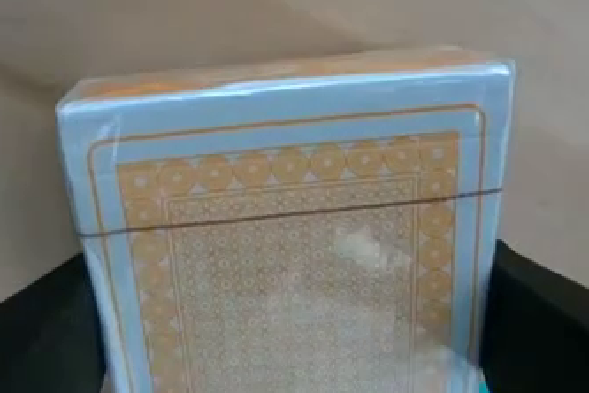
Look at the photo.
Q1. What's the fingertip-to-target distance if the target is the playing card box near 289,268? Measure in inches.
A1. 1.0 inches

